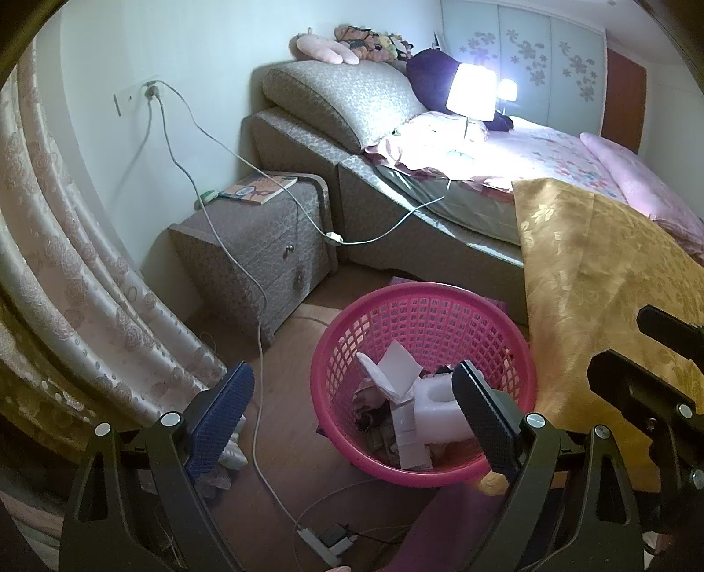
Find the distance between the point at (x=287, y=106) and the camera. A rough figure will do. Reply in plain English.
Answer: Somewhere near 86 centimetres.
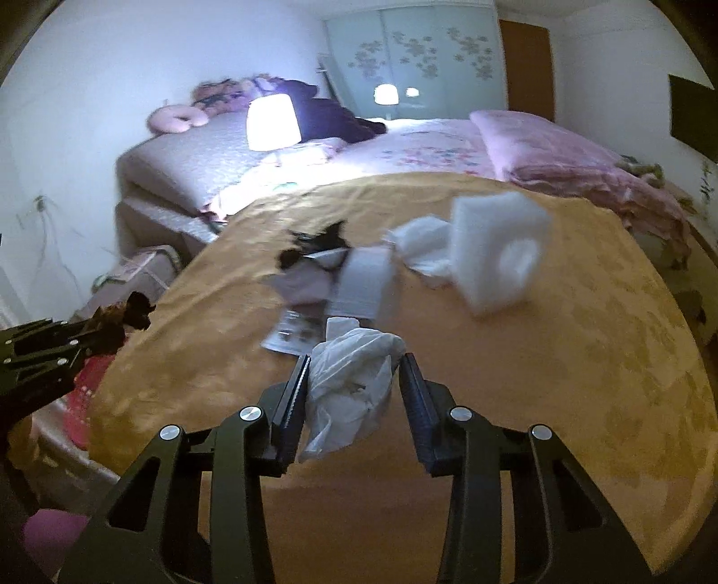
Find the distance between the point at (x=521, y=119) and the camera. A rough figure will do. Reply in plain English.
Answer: Somewhere near 120 centimetres.
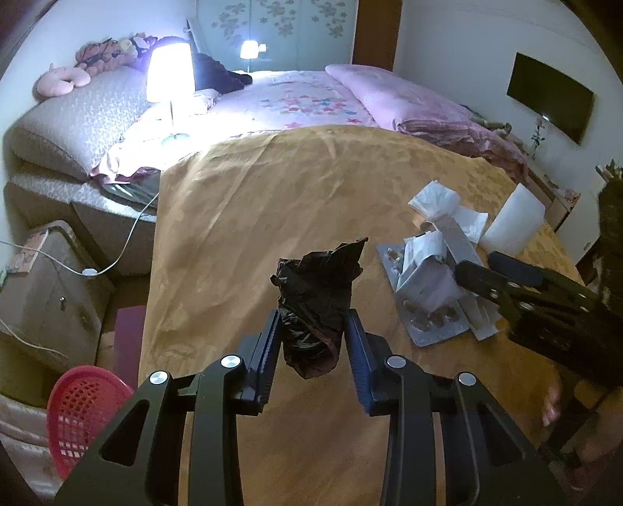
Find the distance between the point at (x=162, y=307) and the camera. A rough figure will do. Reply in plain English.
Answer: Somewhere near 15 centimetres.
